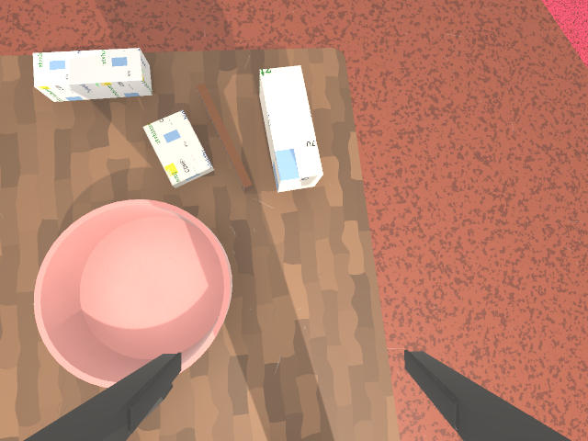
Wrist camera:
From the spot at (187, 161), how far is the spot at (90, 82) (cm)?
10.5
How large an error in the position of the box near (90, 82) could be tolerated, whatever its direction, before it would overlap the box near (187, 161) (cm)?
3.2
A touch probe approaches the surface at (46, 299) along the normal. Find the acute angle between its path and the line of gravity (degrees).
90
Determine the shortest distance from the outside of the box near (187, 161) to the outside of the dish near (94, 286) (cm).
2.4
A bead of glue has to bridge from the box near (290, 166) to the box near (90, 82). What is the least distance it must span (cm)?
10.4
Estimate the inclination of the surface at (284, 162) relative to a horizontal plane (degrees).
0
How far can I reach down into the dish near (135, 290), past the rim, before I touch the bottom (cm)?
4.2
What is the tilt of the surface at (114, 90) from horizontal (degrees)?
90
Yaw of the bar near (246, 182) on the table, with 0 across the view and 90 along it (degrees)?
64
